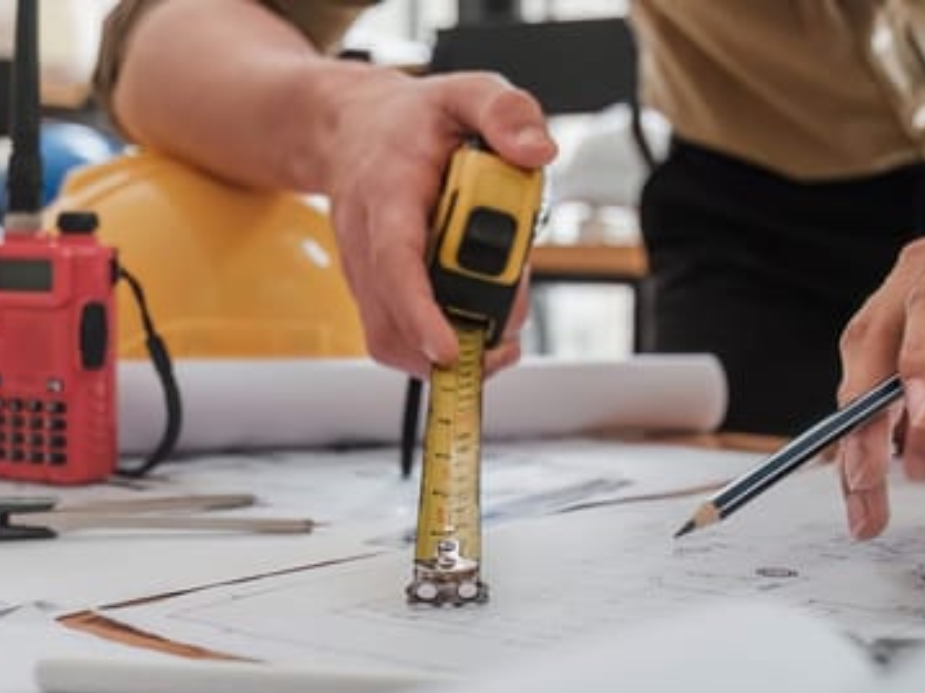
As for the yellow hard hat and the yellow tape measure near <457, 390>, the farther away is the yellow hard hat.
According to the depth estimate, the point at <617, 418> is 1.32m from the camera.
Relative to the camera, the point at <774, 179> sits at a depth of 1.60m.
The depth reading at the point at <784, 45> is 1.45m.
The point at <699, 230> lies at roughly 1.65m from the camera.
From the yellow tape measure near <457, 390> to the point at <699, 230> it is 0.80m.
